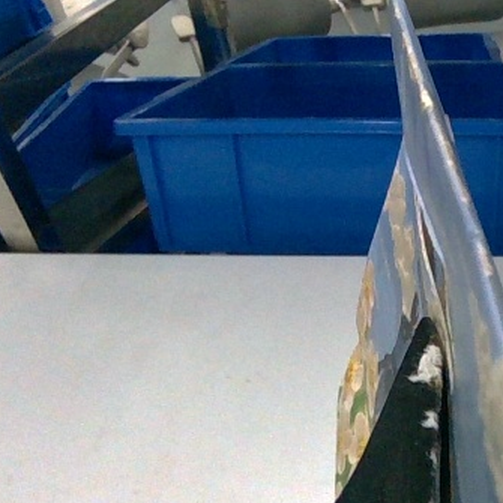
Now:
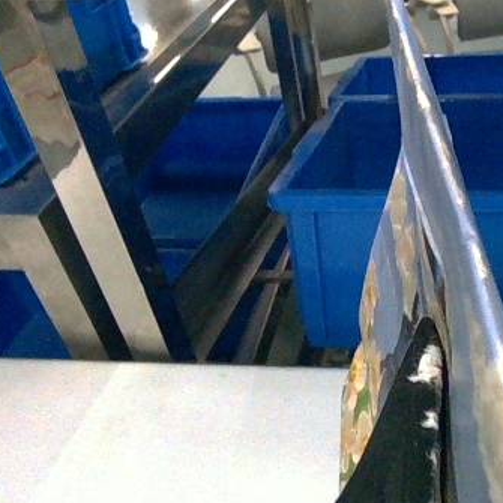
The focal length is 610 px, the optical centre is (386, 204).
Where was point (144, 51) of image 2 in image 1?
[50, 22]
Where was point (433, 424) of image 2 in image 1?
on the gripper
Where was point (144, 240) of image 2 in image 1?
[10, 154]
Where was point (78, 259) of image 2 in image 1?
out of view
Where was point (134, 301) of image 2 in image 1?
[3, 201]
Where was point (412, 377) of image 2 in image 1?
on the gripper
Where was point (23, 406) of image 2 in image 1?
out of view
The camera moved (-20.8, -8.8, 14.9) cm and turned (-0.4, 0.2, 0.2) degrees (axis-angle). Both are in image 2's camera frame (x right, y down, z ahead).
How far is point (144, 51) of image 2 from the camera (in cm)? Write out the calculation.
Same point in image 1: (50, 22)
Lens distortion: small
Without the rotation = (50, 22) rotated by (0.4, -0.2, -0.2) degrees = (46, 18)
Disparity in x = 46 − 144 = -98 px
Pixels from centre = 46 − 386 = -340 px
Depth = (focal length × move right − pixels from centre × move ahead) ÷ disparity = (610 × (-20.8) − (-340) × 14.9) ÷ (-98) = (-12688 − (-5066)) ÷ (-98) = -7622 ÷ (-98) = 77.8 cm
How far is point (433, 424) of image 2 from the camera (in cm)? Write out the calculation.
Same point in image 1: it moves with the camera, so can't triangulate
Depth ≈ 7.3 cm
